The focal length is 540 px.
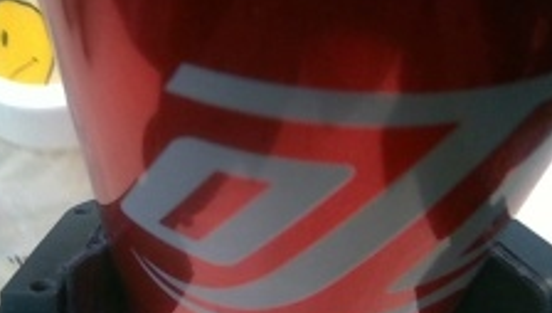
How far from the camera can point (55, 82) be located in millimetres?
315

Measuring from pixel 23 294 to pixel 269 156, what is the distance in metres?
0.040

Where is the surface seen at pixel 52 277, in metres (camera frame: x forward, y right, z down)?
(0.069, -0.030, 0.016)

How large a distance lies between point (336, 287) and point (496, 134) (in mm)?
24

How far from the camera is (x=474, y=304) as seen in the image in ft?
0.284

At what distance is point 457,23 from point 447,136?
0.011m

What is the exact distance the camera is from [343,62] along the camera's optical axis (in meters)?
0.042

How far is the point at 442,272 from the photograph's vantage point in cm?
6.8

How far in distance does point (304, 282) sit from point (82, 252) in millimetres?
35

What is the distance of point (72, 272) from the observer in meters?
0.071

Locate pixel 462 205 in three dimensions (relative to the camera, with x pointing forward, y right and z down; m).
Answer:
(0.057, 0.019, 0.005)

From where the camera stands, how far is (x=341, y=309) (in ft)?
0.211

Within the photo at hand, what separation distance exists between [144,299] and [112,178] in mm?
23

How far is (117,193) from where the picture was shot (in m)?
0.061

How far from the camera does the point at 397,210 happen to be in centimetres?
5.4

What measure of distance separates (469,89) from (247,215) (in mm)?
23

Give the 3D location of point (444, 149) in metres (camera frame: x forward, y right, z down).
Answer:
(0.049, 0.015, -0.001)

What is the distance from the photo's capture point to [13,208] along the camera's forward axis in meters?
0.174
